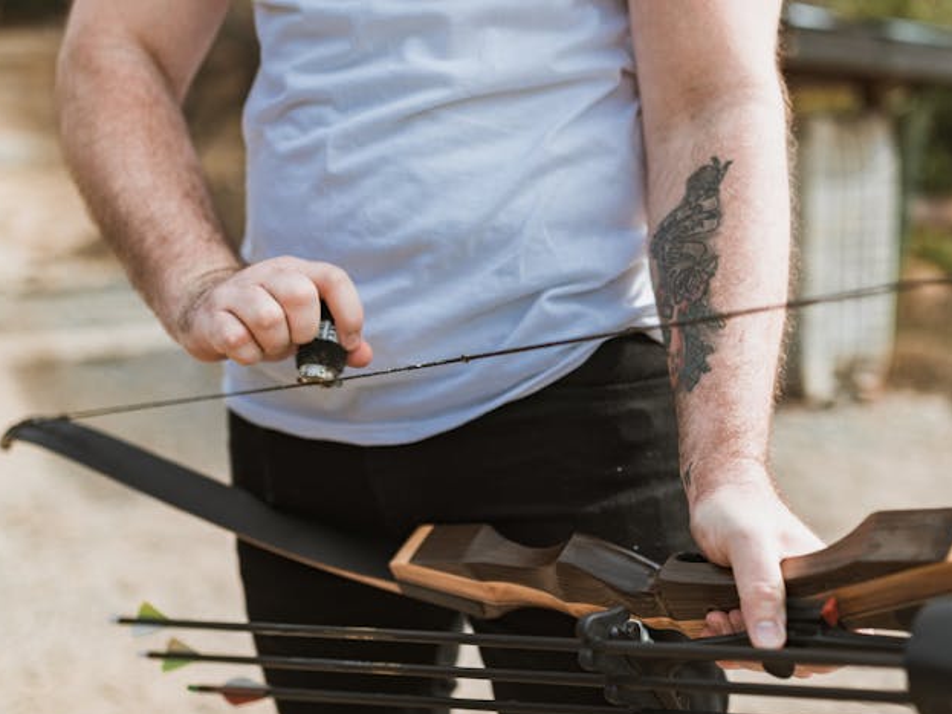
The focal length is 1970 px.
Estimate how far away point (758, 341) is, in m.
1.43
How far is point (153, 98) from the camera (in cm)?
169.4
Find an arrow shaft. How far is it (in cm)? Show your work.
Location: (537, 676)
Opposite edges: (152, 658), (909, 701)
Apparent span = sqrt((909 - 152)**2 + (701 - 658)**2) = 758 px
Real span ~ 50.4 cm
Distance = focal length * real span / apparent span = 1970 * 50.4 / 758 = 131.0 cm
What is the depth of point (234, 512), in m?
1.64
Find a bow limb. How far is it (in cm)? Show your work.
Location: (211, 500)
Opposite edges: (16, 424), (398, 586)
Apparent span = sqrt((398 - 16)**2 + (586 - 424)**2) = 415 px
Real span ~ 34.6 cm
Distance = focal length * real span / apparent span = 1970 * 34.6 / 415 = 164.2 cm
